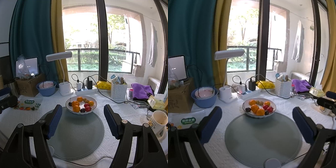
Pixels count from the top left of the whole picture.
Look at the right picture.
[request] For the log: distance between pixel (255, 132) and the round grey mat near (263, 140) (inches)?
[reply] Around 2.0 inches.
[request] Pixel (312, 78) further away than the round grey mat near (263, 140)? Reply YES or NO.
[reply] YES
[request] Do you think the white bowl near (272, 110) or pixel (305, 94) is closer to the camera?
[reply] It's the white bowl near (272, 110).
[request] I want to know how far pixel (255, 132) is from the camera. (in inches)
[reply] 12.7 inches.
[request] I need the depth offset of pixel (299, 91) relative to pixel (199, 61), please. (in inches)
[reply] Roughly 4.3 inches farther from the camera.
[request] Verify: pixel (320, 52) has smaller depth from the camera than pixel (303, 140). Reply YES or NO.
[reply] NO
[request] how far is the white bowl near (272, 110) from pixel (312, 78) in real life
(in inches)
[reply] About 38.9 inches.
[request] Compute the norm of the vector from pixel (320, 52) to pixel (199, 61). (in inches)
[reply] Roughly 54.6 inches.
